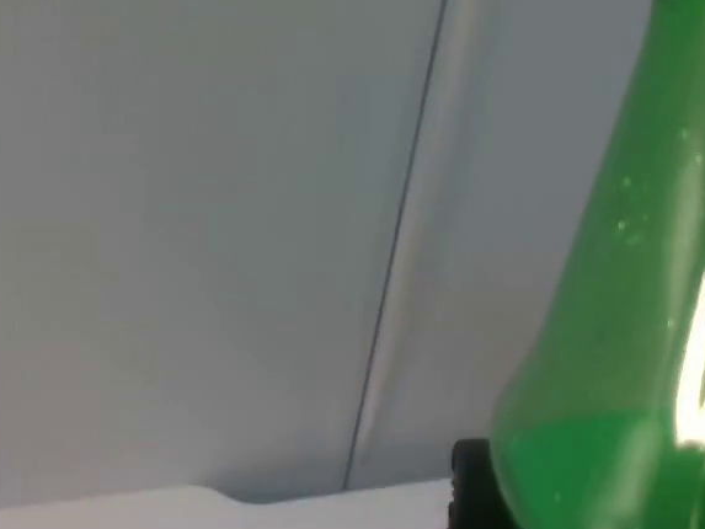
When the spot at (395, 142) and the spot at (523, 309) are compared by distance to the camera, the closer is the spot at (395, 142).
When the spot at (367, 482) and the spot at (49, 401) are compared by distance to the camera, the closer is the spot at (49, 401).
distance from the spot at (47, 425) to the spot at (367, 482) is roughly 0.274 meters
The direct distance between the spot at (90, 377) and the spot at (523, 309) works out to 0.316 meters.
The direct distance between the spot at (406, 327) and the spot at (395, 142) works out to 0.157 meters.
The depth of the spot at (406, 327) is 0.554 meters.
